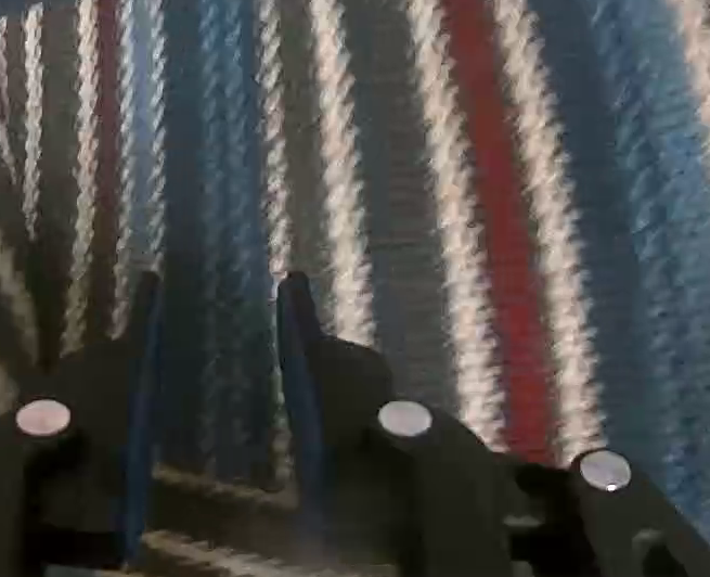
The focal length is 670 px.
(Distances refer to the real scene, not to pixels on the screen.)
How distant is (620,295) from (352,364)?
7.6cm

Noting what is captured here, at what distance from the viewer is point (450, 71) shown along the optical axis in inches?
5.94

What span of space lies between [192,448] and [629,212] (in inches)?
4.98

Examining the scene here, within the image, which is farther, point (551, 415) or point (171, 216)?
point (171, 216)

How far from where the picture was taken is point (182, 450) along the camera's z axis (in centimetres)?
18.0

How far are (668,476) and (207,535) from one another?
121 mm

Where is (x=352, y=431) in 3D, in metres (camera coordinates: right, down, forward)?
(0.000, 0.018, 0.081)

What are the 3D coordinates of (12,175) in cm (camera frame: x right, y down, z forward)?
(-11.1, -3.4, 19.4)

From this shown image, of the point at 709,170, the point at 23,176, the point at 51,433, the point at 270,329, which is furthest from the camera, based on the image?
the point at 23,176

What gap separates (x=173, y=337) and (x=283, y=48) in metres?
0.084

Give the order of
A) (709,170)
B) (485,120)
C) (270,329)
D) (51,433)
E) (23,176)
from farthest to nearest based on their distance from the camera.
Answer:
(23,176), (270,329), (485,120), (709,170), (51,433)

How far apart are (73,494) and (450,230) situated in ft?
0.353

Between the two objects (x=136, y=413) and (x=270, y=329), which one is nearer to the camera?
(x=136, y=413)

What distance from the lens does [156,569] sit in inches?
7.28

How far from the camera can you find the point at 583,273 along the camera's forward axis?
0.144m

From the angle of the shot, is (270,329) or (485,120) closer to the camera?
(485,120)

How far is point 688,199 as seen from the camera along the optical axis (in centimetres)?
13.2

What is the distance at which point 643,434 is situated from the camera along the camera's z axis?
0.449 ft

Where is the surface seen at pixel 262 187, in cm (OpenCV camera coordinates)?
(-2.4, -2.6, 16.8)

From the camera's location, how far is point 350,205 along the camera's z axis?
0.161 meters

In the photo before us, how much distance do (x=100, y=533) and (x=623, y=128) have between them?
12.7 centimetres

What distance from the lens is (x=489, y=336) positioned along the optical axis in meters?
0.152

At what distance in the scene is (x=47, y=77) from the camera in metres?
0.188
